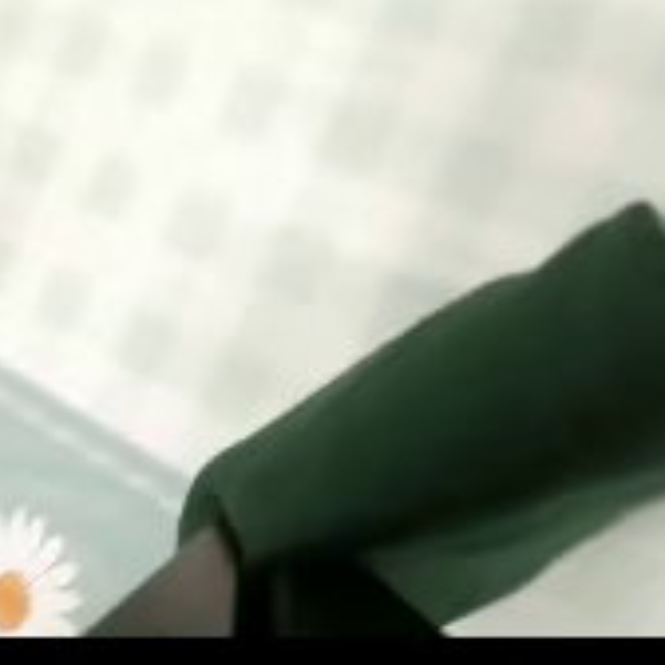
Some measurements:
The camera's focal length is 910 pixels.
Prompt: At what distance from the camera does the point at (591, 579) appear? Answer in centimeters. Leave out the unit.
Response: 43.5

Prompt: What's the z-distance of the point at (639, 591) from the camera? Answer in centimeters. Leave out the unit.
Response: 42.7

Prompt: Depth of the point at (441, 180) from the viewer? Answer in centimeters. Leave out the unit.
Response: 47.3

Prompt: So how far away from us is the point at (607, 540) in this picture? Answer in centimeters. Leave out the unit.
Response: 43.3

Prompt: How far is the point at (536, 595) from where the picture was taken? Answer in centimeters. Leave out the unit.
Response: 44.4

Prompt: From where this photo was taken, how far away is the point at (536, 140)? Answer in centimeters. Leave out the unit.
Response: 45.7

